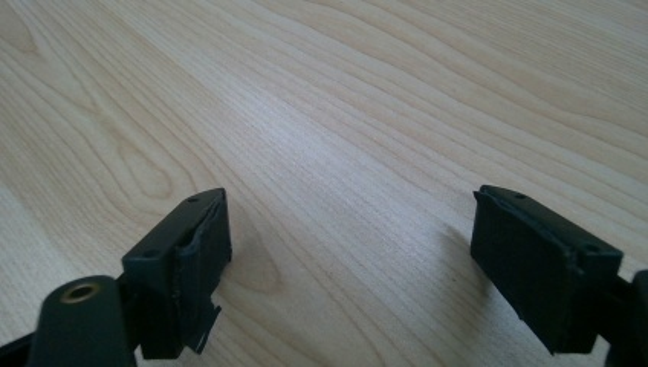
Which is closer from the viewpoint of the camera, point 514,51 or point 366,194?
point 366,194

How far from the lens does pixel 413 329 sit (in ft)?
0.31

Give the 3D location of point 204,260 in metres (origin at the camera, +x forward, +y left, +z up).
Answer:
(0.070, 0.025, -0.016)

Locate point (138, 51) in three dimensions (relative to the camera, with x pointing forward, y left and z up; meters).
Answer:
(0.151, 0.085, 0.060)

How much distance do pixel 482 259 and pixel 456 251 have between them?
11 millimetres

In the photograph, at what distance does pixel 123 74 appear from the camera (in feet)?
0.47

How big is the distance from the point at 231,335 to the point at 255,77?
101 mm

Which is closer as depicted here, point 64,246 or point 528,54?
point 64,246

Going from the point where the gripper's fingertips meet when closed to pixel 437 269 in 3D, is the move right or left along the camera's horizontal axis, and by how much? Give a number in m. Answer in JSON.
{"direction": "right", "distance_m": 0.027}

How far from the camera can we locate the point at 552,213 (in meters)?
0.07

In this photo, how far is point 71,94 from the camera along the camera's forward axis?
0.14 metres

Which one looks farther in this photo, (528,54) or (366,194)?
(528,54)

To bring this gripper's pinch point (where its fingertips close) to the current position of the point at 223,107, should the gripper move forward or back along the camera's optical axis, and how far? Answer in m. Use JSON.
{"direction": "forward", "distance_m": 0.022}

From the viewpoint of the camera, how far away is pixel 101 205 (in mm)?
113

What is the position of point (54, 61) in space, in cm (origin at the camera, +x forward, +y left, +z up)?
(14.7, 12.0, 5.4)

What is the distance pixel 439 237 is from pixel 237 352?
7.0 centimetres

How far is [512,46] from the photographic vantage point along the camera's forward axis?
0.497 ft

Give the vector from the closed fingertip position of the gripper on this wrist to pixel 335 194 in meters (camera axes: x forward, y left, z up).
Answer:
(0.003, 0.005, 0.002)

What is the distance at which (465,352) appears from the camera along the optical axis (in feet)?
0.30

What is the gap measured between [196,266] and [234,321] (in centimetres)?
3.8

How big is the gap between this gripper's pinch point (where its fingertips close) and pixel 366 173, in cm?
1.4

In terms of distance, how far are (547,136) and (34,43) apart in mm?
227

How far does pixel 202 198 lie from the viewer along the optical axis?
0.08 metres

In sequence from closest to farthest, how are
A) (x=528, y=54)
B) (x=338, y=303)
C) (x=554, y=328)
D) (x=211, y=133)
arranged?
(x=554, y=328) < (x=338, y=303) < (x=211, y=133) < (x=528, y=54)

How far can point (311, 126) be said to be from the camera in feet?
0.42

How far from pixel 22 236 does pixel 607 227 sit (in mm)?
193

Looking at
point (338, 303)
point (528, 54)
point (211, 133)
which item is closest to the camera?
point (338, 303)
